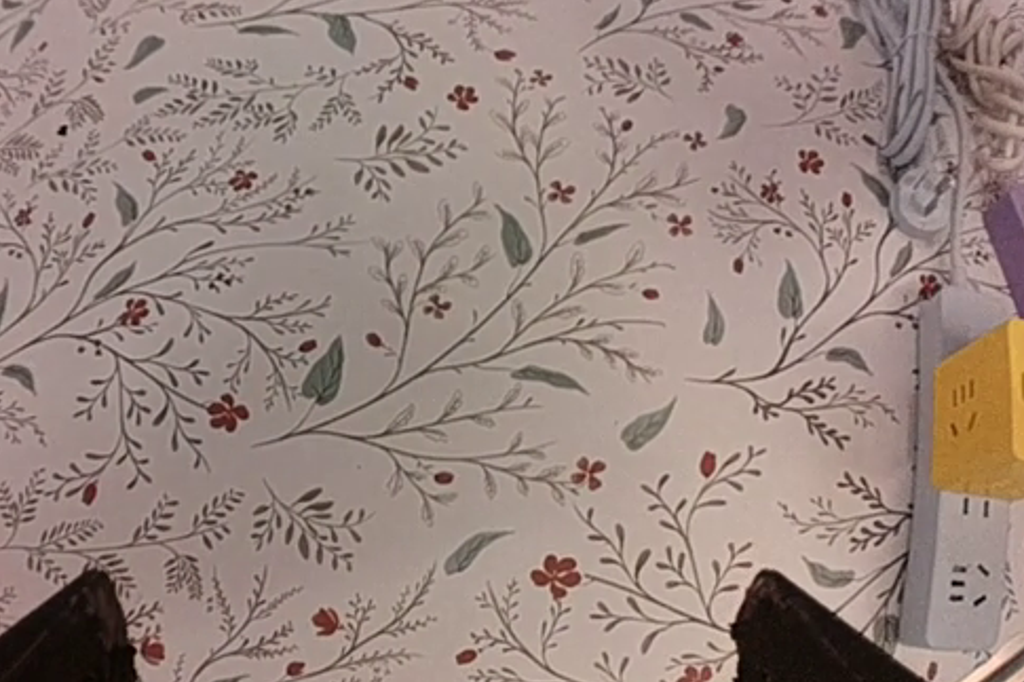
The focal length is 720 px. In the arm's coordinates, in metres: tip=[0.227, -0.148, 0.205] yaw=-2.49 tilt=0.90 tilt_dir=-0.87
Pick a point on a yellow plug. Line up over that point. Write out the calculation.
Yellow plug: at (1018, 402)
Where the gripper would land: (455, 605)
Error right in the image ≈ 0.218 m
Error up in the image ≈ 0.050 m
Image right, in the arm's axes = (cos(yaw), sin(yaw)) = (cos(-2.49), sin(-2.49)) = (-0.795, -0.606)
Image up, in the arm's axes = (-sin(yaw), cos(yaw)) = (0.606, -0.795)
Move = error right · image right + error up · image up = 0.218 · (-0.795, -0.606) + 0.050 · (0.606, -0.795) = (-0.143, -0.172) m
Goal = tip + move = (0.227, -0.148) + (-0.143, -0.172) = (0.084, -0.320) m
Length of the move = √((-0.143)² + (-0.172)²) = 0.224 m
Already lined up (within 0.02 m)? 0.224 ≥ 0.02, so no
